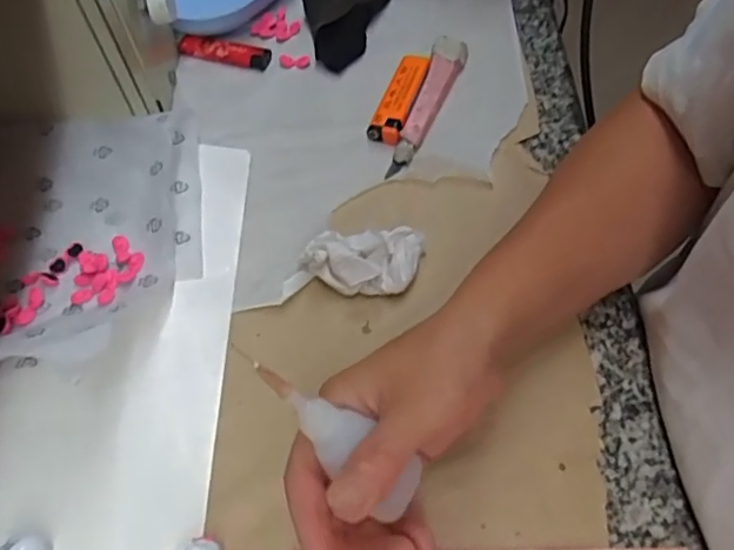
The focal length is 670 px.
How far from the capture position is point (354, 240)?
41.4 centimetres

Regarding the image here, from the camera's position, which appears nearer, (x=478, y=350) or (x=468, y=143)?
(x=478, y=350)

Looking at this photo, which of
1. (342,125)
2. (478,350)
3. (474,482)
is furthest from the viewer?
(342,125)

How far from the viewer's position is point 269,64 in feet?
1.720

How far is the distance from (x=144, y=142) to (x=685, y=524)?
15.21 inches

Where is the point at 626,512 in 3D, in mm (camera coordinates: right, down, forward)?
(130, 119, 336)

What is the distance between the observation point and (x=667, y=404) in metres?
0.339

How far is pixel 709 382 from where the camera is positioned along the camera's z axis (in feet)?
1.043

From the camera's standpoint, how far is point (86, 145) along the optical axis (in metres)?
0.452

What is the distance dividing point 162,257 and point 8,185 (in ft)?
0.442

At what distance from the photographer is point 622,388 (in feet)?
1.217

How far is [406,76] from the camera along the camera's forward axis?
49.1 centimetres

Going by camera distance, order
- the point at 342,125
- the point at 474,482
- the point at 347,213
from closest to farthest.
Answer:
the point at 474,482 < the point at 347,213 < the point at 342,125

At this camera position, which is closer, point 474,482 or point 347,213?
point 474,482

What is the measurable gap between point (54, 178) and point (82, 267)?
81 millimetres

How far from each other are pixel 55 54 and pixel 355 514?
432mm

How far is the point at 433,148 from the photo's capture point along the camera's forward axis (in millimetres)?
466

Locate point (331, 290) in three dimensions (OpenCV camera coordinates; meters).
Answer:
(-0.022, 0.010, 0.412)

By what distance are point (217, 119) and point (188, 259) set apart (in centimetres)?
12.2

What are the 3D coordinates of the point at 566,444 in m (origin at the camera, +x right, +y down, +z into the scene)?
(0.105, 0.090, 0.354)

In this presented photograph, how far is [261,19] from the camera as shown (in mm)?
543

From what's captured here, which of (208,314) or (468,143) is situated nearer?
(208,314)

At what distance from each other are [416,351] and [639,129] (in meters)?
0.178
